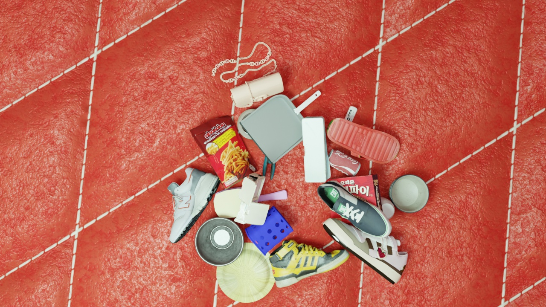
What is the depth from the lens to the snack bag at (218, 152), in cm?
119.3
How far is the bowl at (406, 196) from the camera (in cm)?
119.9
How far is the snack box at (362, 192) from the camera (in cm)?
116.4
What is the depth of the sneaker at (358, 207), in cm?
110.6
